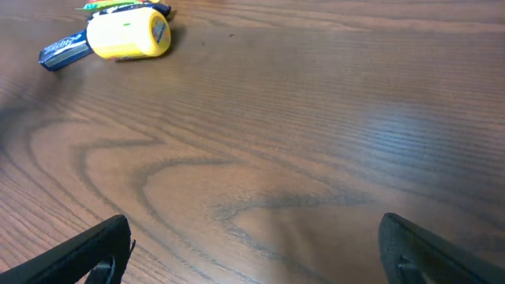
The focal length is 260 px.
[request] Is the fingertip distance to the blue packet near x=67, y=50 shorter than 0.2 m? Return a boolean.
[reply] false
